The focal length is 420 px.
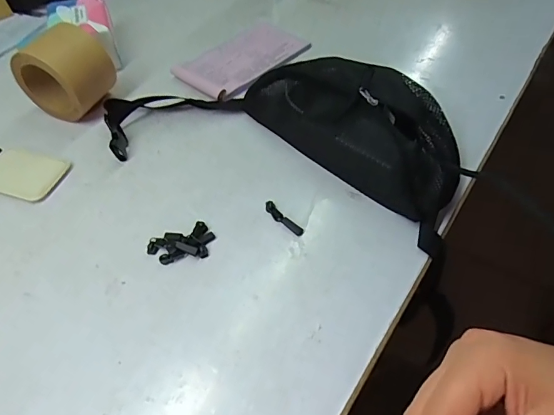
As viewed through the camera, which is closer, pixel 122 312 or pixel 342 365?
pixel 342 365

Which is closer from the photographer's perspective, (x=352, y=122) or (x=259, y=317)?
(x=259, y=317)

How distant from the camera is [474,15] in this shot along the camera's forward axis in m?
0.843

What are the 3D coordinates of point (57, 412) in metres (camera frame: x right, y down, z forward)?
(-0.179, 0.166, 0.344)

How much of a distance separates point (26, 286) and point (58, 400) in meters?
0.126

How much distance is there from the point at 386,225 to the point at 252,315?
165 mm

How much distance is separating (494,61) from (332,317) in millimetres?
848

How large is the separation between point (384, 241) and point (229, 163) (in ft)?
0.671

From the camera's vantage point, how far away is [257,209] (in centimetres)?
46.3

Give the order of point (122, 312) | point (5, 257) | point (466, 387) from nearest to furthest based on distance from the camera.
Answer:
point (466, 387) < point (122, 312) < point (5, 257)

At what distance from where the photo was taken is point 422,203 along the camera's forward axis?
1.409ft

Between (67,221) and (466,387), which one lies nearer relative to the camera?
(466,387)

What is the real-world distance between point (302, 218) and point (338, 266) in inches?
2.55

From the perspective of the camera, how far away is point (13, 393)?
35.6 cm

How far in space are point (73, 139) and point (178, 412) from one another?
1.234 feet

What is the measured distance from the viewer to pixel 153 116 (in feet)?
1.859

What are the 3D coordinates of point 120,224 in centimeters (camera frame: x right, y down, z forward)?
(-16.9, 1.8, 45.2)

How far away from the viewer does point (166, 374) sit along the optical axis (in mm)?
358

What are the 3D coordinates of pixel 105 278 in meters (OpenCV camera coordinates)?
(-0.171, 0.071, 0.419)

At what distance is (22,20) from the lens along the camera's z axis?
2.429 ft

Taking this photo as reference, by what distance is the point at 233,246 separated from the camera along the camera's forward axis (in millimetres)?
435

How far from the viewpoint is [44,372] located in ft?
1.197

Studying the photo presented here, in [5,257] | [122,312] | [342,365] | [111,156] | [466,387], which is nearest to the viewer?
[466,387]
